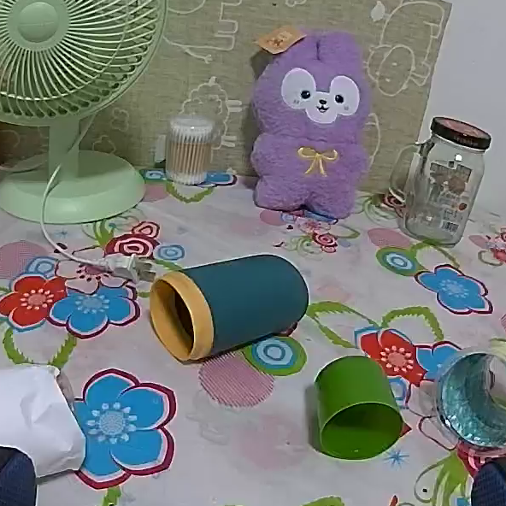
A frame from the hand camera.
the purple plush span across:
0.122 metres.
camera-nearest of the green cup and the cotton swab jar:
The green cup.
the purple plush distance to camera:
0.555 metres.
